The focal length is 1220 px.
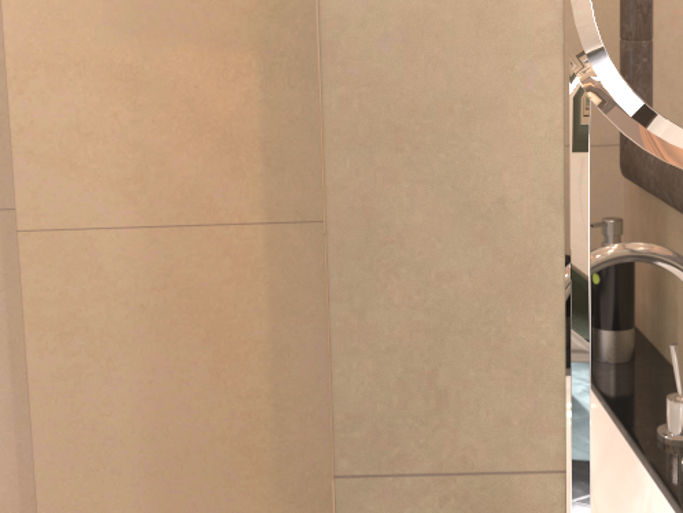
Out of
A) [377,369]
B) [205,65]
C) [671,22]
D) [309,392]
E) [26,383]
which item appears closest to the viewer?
[671,22]

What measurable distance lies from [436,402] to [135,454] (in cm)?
88

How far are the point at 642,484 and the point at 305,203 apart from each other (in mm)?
790

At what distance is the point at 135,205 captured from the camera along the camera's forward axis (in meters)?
1.45

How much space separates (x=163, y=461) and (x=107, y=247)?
278 millimetres

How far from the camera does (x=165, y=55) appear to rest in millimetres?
1409

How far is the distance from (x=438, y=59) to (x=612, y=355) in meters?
0.19

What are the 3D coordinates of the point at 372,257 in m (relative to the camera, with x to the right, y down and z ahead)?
(0.02, 0.00, 0.69)

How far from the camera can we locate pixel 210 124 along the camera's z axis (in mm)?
1428

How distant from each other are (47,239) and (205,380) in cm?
26

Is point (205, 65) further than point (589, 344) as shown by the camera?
Yes

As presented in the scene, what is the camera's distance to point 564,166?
680 mm

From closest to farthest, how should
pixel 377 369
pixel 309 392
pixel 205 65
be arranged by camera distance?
pixel 377 369
pixel 205 65
pixel 309 392

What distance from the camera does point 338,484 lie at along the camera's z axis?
0.72 meters

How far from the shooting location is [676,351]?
0.70 meters

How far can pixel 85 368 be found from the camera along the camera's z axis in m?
1.49

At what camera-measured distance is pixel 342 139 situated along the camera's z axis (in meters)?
0.67

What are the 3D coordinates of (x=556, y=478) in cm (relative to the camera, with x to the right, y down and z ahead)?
(12, 13, 72)

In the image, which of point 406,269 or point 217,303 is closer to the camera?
point 406,269

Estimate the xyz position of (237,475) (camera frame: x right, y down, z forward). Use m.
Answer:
(-0.13, 0.27, 1.53)

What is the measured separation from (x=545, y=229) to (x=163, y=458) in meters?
0.94

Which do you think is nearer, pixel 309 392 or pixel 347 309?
pixel 347 309

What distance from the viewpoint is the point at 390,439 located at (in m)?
0.71
